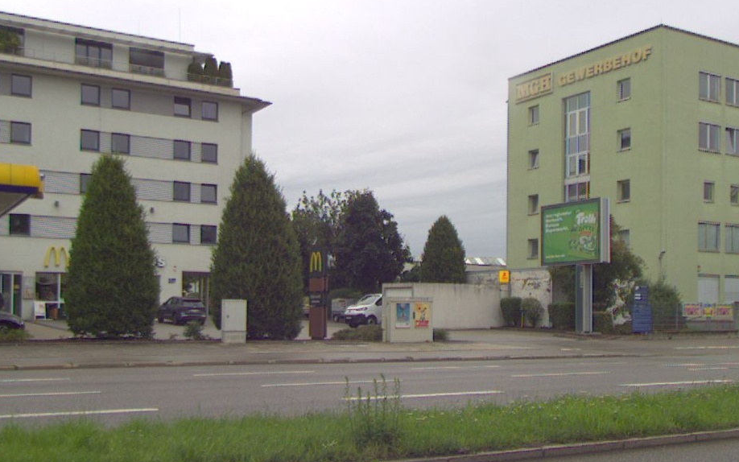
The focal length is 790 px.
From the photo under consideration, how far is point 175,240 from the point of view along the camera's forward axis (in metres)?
52.6

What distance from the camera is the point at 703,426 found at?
8648 mm

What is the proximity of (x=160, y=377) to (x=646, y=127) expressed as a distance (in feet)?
151

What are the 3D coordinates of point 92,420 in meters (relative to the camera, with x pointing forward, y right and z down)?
(6.32, -2.28, 1.50)

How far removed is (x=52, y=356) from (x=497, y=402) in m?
13.2

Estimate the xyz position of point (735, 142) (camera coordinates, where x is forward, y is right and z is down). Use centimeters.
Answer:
(5816, 2571, -584)

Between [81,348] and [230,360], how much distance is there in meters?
4.25

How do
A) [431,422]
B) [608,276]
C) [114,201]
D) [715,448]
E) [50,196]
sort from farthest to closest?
[50,196]
[608,276]
[114,201]
[715,448]
[431,422]

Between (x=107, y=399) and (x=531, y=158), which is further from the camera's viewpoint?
(x=531, y=158)

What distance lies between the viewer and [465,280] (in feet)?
141

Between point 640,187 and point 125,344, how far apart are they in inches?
1610

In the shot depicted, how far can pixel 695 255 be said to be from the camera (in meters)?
54.5

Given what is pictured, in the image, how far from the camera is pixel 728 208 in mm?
56529

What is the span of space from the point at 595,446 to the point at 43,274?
4618cm

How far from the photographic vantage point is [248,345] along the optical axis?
75.1 feet

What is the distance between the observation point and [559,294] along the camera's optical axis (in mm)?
42060

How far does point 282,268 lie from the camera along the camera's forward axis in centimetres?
2692

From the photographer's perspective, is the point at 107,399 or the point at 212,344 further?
the point at 212,344

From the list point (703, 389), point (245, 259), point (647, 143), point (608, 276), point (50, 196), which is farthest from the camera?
point (647, 143)

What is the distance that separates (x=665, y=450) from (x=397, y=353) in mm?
15910

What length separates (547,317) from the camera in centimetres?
4168

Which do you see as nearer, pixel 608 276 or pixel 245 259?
pixel 245 259

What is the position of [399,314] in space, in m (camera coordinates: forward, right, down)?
(28.92, 1.05, 2.95)
